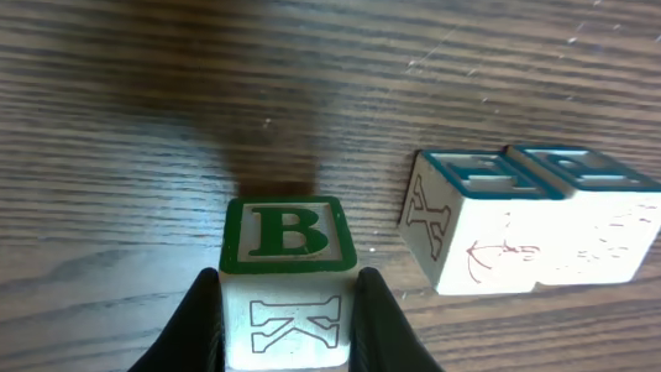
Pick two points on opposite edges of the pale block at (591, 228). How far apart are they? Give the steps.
Real size ≈ 3.9 cm
Endpoints: (591, 151), (591, 283)
Apparent size = 283 − 151 = 132 px
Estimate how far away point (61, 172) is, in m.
0.112
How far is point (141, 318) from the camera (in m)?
0.138
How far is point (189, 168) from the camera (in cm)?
11.7
